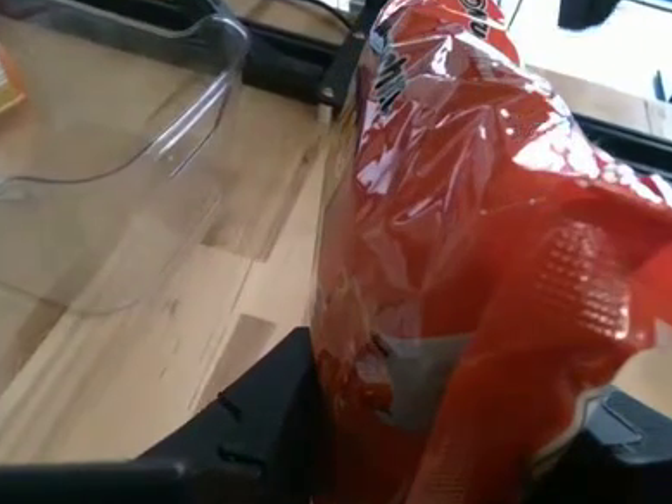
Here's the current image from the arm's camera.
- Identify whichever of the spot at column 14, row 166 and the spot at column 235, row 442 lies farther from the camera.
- The spot at column 14, row 166
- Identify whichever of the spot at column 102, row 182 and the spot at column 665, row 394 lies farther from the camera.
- The spot at column 665, row 394
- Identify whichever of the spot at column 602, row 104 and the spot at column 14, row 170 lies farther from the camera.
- The spot at column 602, row 104
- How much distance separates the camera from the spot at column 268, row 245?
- 0.359 metres
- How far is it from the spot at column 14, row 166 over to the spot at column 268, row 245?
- 0.176 metres
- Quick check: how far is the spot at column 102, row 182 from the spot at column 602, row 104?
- 0.471 metres
